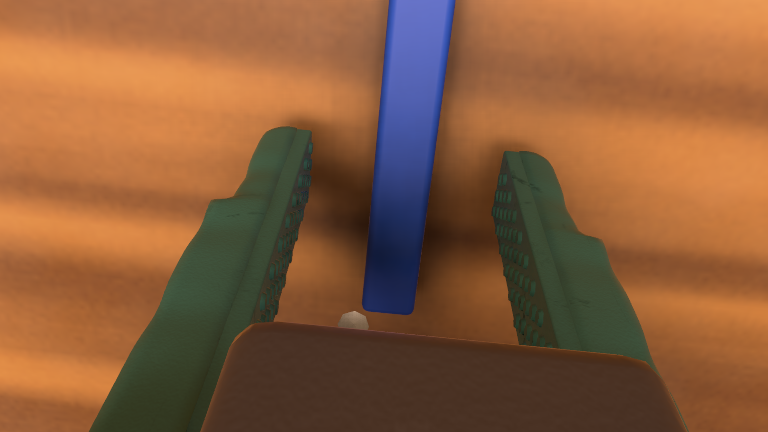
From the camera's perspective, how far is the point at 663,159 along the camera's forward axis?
0.178 meters

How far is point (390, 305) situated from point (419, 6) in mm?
78

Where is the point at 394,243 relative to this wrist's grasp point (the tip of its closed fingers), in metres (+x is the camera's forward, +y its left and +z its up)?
(0.009, 0.002, -0.017)

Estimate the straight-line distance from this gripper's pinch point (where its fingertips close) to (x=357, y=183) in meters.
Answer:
0.020

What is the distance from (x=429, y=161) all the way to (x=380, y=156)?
0.012 metres

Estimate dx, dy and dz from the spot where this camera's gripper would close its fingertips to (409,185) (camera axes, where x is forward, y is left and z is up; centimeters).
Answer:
(0.0, -0.1, -0.3)

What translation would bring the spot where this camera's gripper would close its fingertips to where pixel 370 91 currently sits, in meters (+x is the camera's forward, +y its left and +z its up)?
(0.004, 0.008, 0.020)

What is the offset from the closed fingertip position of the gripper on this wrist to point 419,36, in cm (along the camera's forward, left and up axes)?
(-1.7, -0.3, 2.8)

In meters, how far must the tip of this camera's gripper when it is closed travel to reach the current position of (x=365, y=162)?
0.017

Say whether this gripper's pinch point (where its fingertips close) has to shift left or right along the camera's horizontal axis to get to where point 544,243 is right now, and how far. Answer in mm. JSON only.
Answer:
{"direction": "right", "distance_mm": 24}

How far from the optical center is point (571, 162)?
17.9 cm

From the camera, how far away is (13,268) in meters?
0.202

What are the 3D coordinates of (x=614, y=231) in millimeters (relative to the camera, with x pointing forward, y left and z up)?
(189, -61, -4)

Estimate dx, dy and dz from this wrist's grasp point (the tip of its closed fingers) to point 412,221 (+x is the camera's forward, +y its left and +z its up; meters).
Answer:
(0.005, -0.002, -0.012)

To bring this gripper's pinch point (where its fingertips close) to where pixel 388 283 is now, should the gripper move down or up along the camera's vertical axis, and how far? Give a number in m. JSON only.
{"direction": "down", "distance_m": 0.028}

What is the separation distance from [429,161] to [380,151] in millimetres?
12

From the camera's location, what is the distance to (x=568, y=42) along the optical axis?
164 mm

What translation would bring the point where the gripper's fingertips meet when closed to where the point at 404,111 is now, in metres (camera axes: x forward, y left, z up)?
(-0.009, 0.000, 0.013)

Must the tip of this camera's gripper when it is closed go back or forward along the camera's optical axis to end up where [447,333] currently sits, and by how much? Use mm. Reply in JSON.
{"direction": "forward", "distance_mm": 39}

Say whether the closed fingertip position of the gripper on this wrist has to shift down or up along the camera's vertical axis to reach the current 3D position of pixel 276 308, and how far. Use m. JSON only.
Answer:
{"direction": "down", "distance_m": 0.027}
